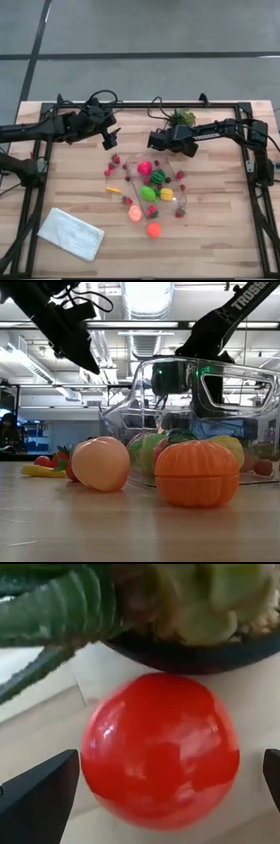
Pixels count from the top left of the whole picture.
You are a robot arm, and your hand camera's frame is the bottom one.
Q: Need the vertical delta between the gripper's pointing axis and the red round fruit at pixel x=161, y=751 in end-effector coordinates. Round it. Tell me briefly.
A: Moving 2cm up aligns it.
